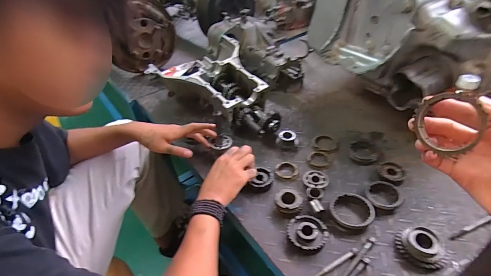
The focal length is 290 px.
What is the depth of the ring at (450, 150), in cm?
29.2
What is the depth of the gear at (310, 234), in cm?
52.2
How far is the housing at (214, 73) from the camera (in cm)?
84.9
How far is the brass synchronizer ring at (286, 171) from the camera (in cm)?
65.7
